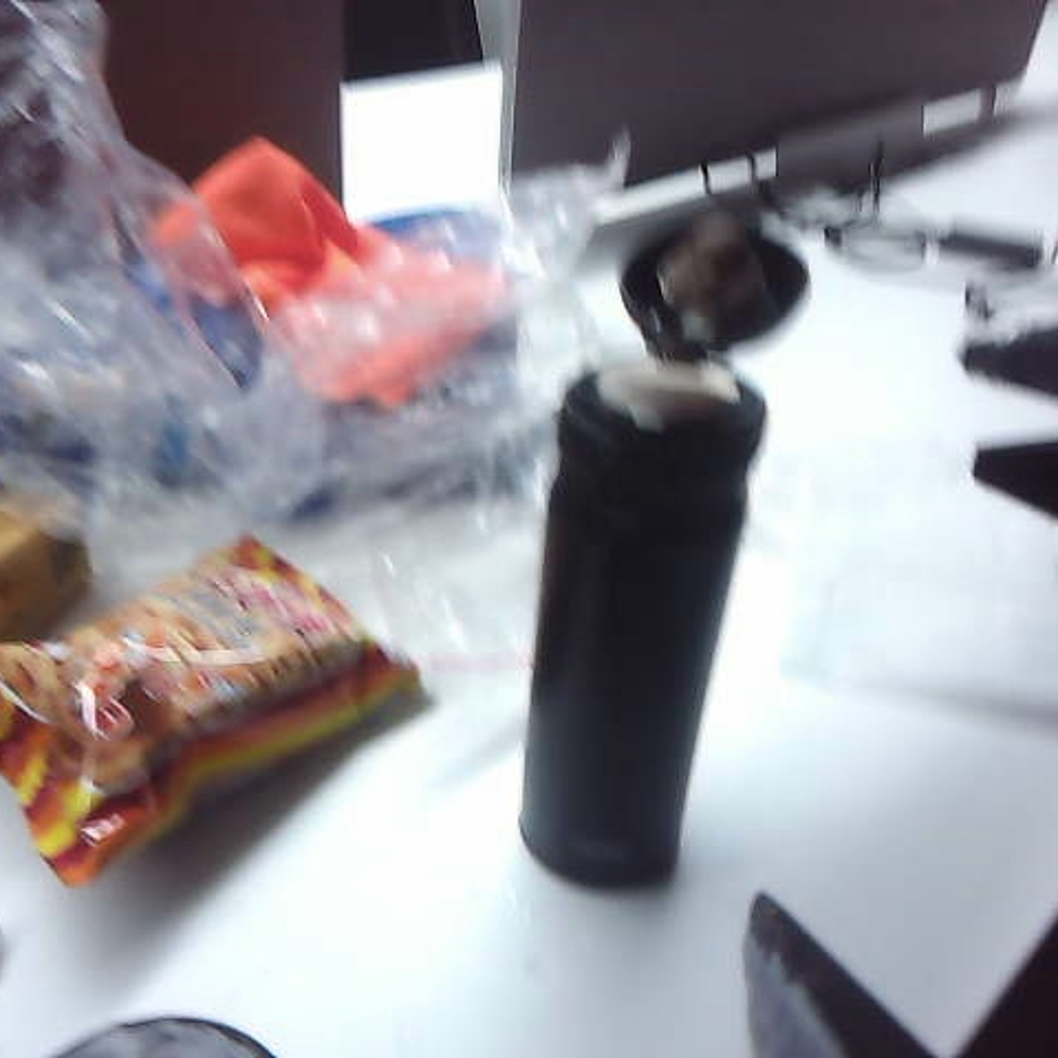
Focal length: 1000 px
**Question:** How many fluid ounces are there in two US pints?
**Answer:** 32 fluid ounces

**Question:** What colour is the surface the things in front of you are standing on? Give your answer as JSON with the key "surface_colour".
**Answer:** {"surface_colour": "white"}

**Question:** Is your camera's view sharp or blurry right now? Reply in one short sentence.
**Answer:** The view is blurry, as if the camera was moving.

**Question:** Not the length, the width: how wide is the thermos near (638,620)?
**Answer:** approx. 2.2 inches

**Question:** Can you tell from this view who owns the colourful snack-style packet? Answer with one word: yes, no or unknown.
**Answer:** Unknown

